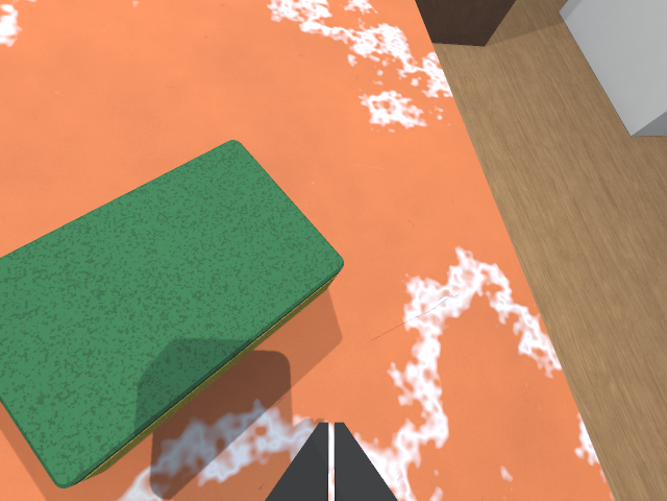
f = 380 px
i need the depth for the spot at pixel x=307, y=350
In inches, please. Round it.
6 in from the camera.
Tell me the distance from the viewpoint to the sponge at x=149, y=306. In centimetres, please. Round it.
12 cm from the camera.
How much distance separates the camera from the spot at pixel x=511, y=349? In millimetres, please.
176 mm or so.
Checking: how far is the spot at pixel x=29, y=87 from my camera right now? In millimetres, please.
It's 170 mm away.
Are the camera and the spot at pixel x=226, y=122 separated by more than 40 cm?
no
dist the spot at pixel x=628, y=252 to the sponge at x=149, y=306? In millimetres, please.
It comes to 1544 mm.
